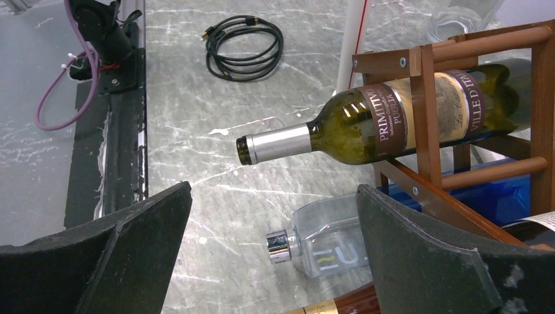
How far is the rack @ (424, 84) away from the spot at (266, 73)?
roughly 352 millimetres

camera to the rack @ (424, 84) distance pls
Estimated at 209 millimetres.

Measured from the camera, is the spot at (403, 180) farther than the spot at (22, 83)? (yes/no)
No

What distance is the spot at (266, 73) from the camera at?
Close to 519 millimetres.

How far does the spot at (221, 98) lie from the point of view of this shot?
Estimated at 505 millimetres.

